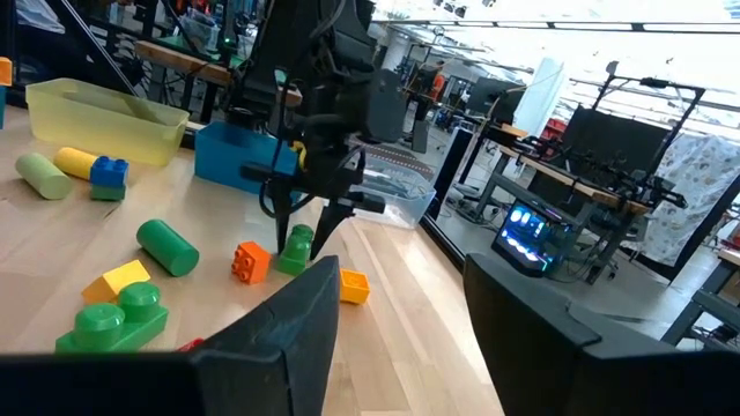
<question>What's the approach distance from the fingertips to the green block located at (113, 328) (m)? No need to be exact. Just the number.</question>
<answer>0.10</answer>
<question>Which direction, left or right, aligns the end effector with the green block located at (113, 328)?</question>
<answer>left</answer>
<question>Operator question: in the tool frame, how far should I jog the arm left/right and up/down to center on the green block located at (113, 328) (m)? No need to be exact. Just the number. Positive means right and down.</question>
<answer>-0.17, 0.10</answer>
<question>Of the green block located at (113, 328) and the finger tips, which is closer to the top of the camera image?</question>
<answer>the finger tips</answer>
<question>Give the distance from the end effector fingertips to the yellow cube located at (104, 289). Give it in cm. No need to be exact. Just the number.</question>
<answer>26</answer>
